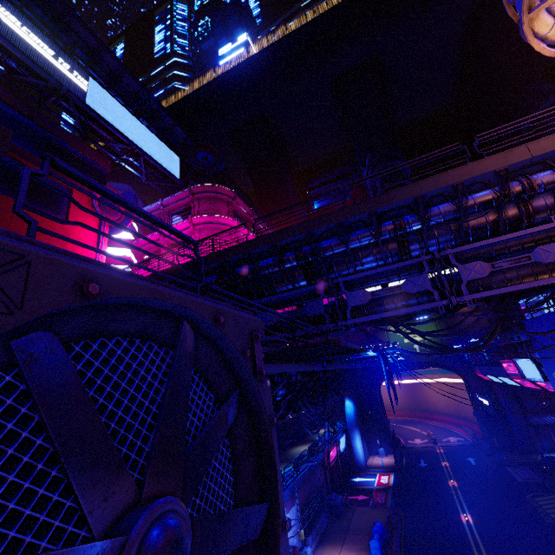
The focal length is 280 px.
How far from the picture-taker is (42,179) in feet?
77.5

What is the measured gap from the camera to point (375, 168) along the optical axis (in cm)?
5100

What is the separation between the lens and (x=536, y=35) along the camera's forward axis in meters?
12.0

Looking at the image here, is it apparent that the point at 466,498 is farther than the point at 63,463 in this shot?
Yes

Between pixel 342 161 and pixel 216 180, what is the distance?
34.9 metres

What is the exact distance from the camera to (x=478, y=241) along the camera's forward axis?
42.7 feet

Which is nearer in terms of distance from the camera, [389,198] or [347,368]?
[389,198]

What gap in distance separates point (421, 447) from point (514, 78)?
216 feet

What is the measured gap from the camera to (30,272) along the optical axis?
165cm

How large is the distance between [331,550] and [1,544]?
2678 cm

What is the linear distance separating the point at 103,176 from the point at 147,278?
3367 centimetres

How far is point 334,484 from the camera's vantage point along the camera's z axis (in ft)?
103

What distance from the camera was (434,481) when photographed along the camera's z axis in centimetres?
2969

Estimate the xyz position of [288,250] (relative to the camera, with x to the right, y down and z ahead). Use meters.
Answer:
(0.60, -1.51, 15.35)

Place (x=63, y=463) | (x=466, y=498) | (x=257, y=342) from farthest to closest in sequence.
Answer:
(x=466, y=498)
(x=257, y=342)
(x=63, y=463)

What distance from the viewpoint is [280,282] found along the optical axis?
52.2 feet

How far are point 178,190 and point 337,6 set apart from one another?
1986 inches

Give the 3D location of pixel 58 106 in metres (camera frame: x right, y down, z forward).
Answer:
(-21.34, -16.69, 27.05)

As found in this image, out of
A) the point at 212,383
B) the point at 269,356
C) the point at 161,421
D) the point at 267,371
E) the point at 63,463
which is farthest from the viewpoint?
the point at 267,371

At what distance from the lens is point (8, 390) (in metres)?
1.80

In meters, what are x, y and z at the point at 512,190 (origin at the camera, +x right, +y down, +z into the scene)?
(9.69, -3.60, 11.46)

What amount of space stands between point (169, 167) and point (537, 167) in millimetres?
37341

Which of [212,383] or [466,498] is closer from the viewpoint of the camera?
[212,383]
